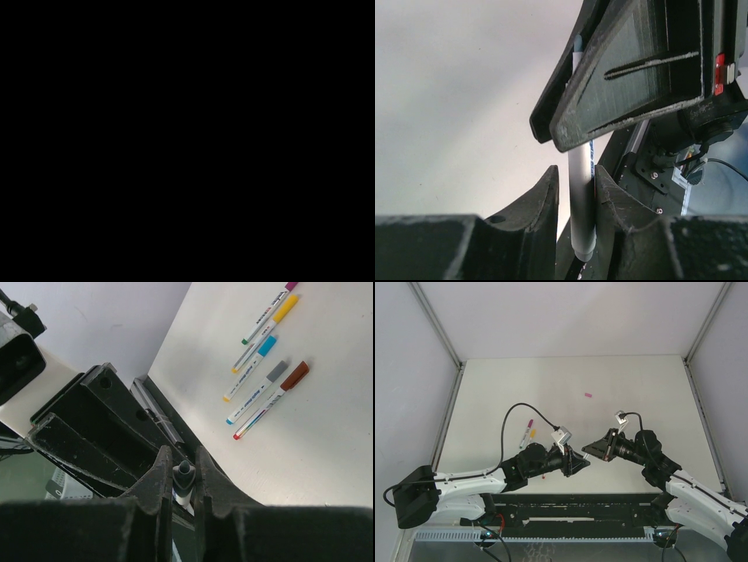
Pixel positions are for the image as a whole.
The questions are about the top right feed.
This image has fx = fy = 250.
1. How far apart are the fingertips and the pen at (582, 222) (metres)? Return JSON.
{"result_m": 0.03}
